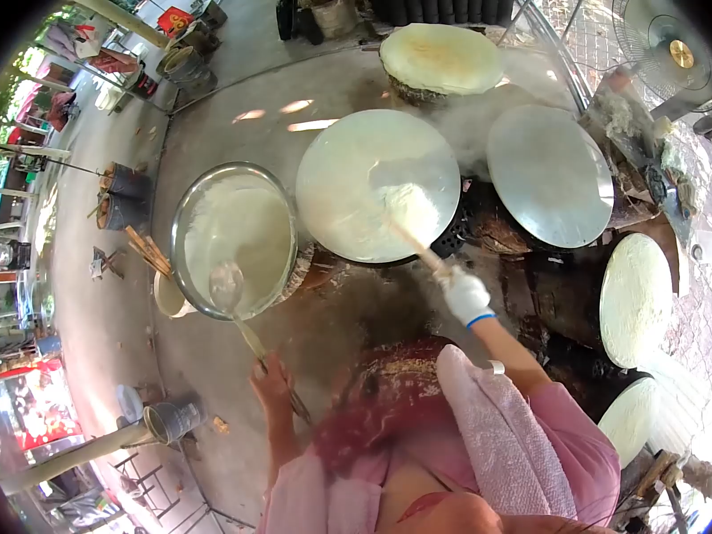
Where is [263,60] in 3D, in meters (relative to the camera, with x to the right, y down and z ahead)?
(-0.723, -1.597, 1.573)

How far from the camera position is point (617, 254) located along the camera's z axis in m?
0.470

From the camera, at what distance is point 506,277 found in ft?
4.098

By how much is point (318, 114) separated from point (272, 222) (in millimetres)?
1060

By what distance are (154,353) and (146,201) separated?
1205 millimetres

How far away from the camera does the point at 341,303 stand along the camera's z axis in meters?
1.379

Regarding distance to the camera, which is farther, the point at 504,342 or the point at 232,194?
the point at 232,194

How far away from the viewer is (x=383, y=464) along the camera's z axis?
22.4 centimetres

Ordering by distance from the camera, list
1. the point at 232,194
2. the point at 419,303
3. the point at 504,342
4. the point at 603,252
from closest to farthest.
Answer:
the point at 504,342
the point at 603,252
the point at 232,194
the point at 419,303

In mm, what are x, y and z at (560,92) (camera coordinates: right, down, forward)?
(1406, -1268, 1222)

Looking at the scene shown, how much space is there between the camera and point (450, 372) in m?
0.324

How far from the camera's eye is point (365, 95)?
1501mm

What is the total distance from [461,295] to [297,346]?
112.4 cm

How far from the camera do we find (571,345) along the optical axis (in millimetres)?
749

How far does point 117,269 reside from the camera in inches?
67.21

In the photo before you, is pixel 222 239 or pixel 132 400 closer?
pixel 222 239

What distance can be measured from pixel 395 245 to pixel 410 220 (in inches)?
2.57

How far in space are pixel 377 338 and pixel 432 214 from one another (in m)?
0.877

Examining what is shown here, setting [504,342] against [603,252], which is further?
[603,252]

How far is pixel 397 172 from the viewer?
0.598 metres

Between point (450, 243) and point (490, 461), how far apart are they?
69.6cm

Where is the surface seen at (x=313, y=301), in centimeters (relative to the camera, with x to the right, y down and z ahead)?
(-22.4, 17.7, 141.5)

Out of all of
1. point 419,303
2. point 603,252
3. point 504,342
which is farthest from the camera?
point 419,303
